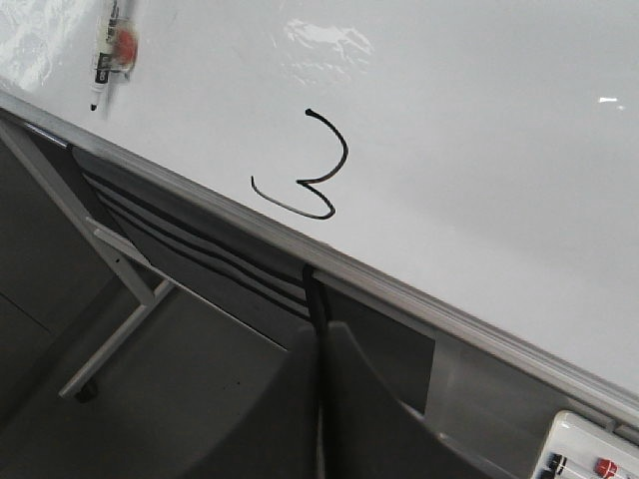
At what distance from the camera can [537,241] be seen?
289 millimetres

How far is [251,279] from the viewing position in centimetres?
58.9

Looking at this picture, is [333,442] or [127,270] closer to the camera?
[333,442]

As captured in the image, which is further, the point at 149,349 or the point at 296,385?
the point at 149,349

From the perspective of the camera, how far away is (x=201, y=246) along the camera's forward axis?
604 millimetres

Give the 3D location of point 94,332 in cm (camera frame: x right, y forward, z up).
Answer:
(-57.5, 123.7, -26.0)

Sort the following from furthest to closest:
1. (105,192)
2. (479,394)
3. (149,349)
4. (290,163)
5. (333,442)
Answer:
(149,349)
(105,192)
(479,394)
(290,163)
(333,442)

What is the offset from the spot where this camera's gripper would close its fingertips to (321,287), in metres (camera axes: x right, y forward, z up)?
(-0.002, 0.400, -0.031)

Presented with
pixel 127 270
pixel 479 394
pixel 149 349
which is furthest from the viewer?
pixel 149 349

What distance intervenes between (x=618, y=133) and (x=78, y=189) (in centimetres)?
79.3

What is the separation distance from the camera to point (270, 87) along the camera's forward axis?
0.36 metres

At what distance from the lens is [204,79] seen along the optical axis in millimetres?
390

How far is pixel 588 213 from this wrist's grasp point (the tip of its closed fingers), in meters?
0.21

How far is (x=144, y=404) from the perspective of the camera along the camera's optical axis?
1.18m

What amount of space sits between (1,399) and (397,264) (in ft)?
3.84

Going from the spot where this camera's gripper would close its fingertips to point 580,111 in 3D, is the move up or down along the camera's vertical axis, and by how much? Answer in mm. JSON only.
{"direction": "up", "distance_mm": 94}

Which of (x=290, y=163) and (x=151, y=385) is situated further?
(x=151, y=385)

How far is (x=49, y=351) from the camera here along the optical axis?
1.18 meters

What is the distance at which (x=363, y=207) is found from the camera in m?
0.34

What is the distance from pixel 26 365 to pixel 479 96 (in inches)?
48.15

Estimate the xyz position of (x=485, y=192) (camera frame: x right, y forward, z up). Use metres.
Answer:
(0.098, 0.297, 0.022)

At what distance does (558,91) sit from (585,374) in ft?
0.55

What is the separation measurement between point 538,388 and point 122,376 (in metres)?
1.08

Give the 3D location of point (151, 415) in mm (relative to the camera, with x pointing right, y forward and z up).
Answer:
(-406, 1162, -440)

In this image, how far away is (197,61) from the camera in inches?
15.34

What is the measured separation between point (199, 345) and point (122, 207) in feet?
2.15

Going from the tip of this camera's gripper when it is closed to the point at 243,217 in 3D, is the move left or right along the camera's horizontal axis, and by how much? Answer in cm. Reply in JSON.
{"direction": "left", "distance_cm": 6.7}
